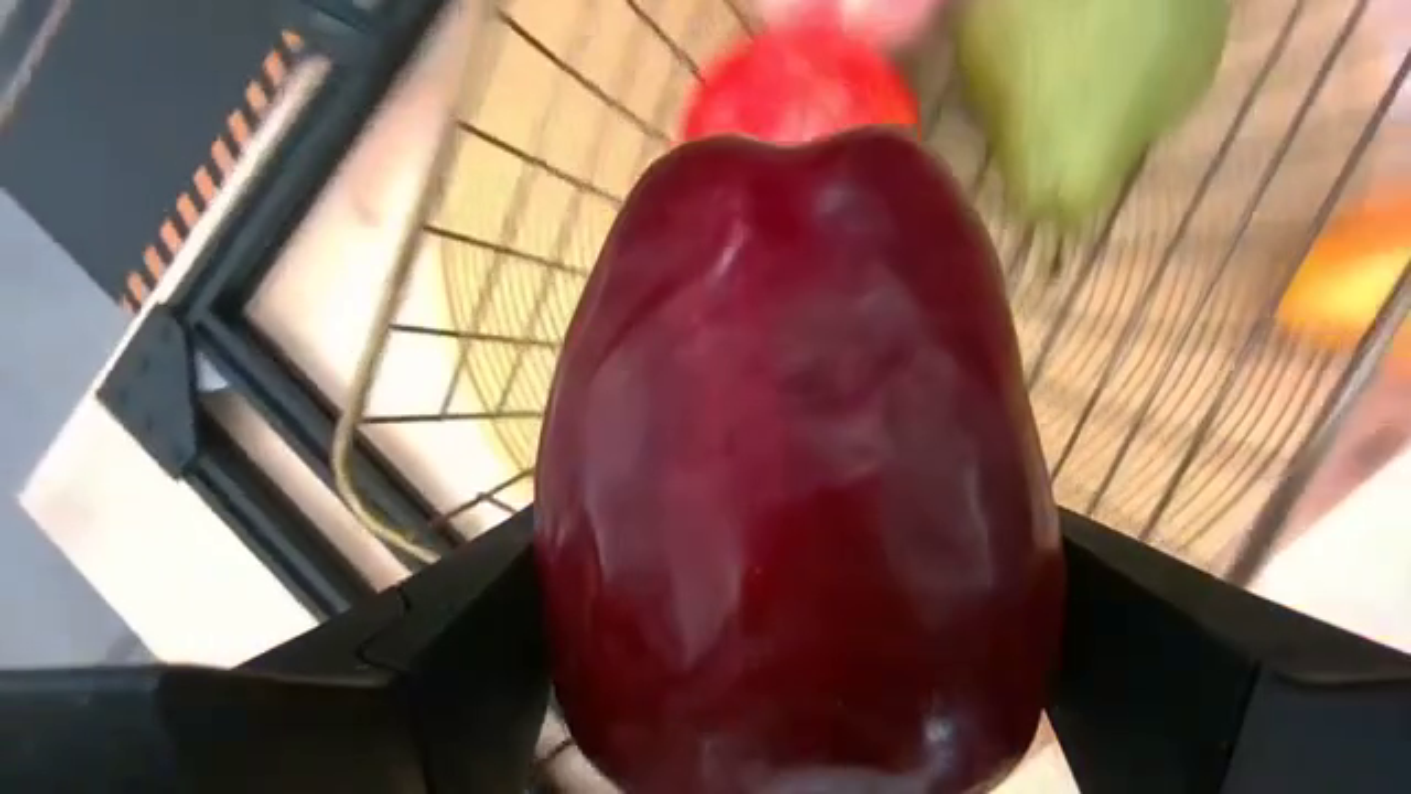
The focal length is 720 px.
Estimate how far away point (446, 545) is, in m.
0.334
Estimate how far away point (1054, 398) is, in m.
0.275
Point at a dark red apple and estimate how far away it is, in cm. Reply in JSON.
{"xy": [799, 453], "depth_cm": 7.0}
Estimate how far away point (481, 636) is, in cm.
7.4
